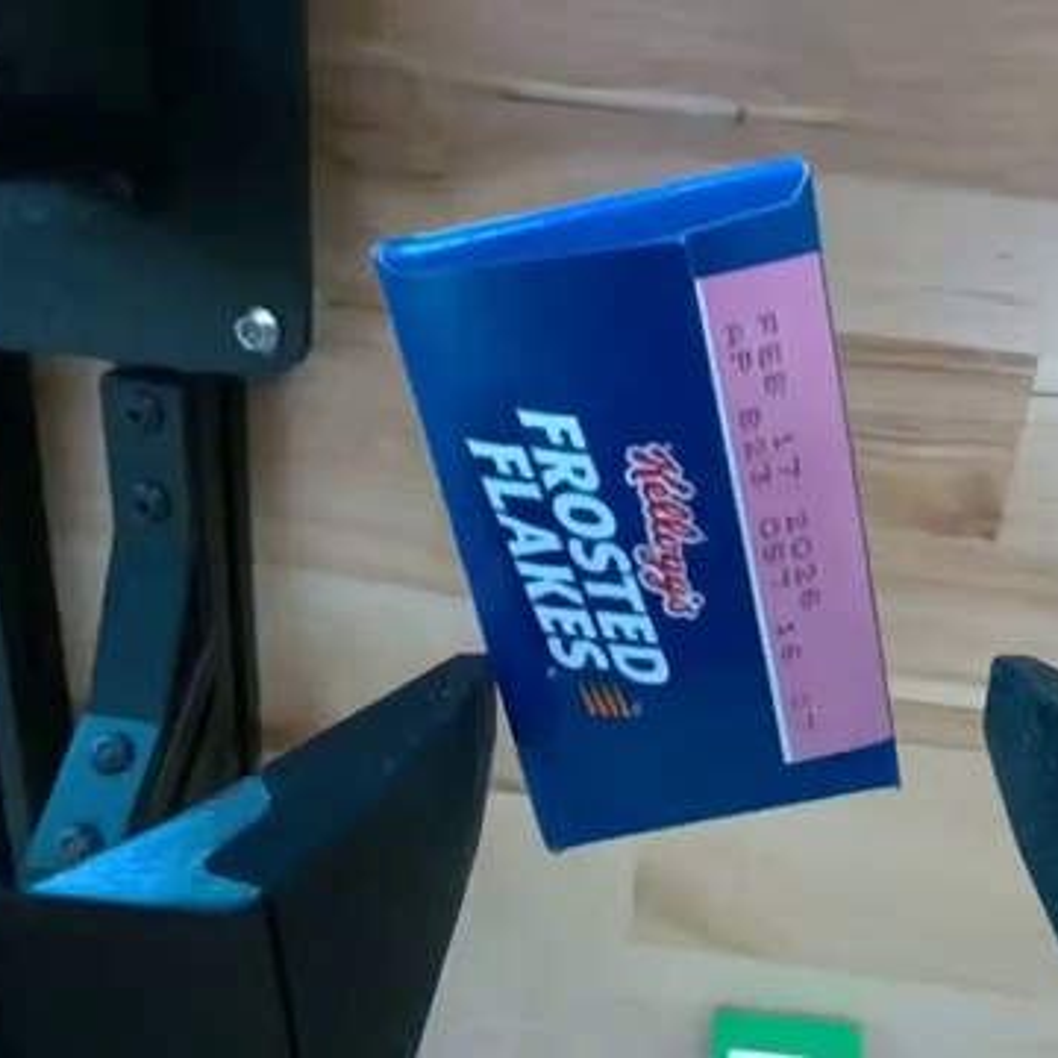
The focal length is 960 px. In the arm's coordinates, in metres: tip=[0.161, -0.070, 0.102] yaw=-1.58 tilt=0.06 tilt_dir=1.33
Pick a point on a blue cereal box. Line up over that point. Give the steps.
Blue cereal box: pixel (639, 501)
Going straight down, the gripper lands at: (755, 702)
Offset right in the image ~ -0.012 m
Offset up in the image ~ 0.027 m
Image right, in the arm's axes = (cos(yaw), sin(yaw)) = (cos(-1.58), sin(-1.58)) = (-0.009, -1.000)
Image up, in the arm's axes = (-sin(yaw), cos(yaw)) = (1.000, -0.009)
Move = offset right * image right + offset up * image up = -0.012 * (-0.009, -1.000) + 0.027 * (1.000, -0.009) = (0.027, 0.012) m
New position = tip + move = (0.161, -0.070) + (0.027, 0.012) = (0.188, -0.058) m
Length of the move = sqrt(0.027**2 + 0.012**2) = 0.030 m
Lined up already (within 0.02 m)? 0.030 >= 0.02, so no
